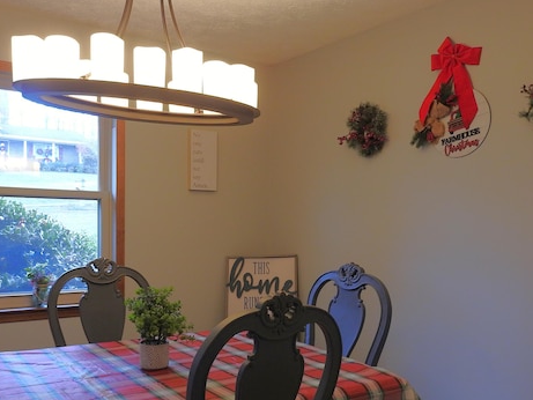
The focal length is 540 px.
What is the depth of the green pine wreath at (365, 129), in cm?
302.1
